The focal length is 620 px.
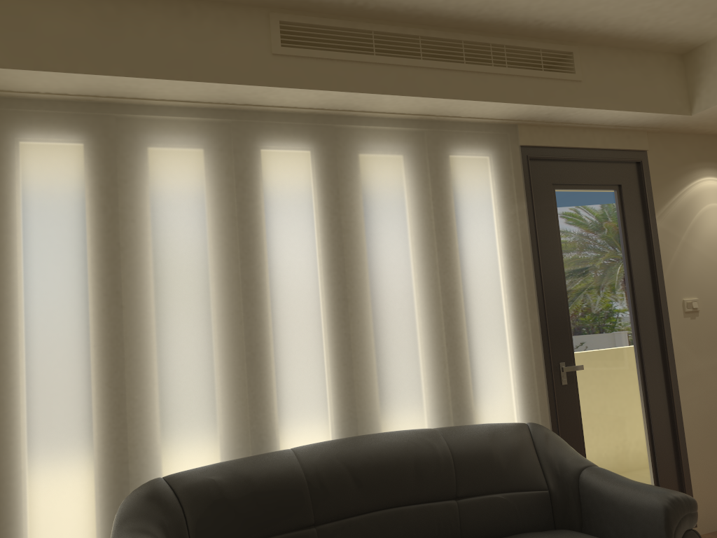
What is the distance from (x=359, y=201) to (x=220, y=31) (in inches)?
42.6

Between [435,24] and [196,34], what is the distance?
4.11ft

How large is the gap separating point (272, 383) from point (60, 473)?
3.25 feet

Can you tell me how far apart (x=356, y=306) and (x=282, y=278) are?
0.42 metres

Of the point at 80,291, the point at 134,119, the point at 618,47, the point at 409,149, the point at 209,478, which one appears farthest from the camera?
the point at 618,47

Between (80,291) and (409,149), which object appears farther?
(409,149)

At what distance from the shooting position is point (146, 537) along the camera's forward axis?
93.8 inches

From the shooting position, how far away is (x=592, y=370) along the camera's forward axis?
3.81 m

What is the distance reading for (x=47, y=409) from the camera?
269 cm

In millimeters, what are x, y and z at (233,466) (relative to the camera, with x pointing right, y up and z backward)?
(-537, -847, -2670)

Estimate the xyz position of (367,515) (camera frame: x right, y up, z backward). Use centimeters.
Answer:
(4, -107, -269)

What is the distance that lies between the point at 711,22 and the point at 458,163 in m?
1.63

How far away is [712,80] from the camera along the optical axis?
3751 mm

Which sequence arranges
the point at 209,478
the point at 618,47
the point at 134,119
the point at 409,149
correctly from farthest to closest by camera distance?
the point at 618,47, the point at 409,149, the point at 134,119, the point at 209,478

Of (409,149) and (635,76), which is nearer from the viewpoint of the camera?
(409,149)

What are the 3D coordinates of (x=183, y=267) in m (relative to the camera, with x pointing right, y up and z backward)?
(-0.84, 0.01, -2.97)

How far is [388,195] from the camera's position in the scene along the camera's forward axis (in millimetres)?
3400

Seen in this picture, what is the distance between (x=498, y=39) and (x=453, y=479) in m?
2.33

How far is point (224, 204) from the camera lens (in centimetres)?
308

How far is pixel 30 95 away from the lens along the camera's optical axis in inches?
111

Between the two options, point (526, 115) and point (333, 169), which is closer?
point (333, 169)

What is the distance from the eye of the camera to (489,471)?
2.93 meters

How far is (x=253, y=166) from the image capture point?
10.3 feet
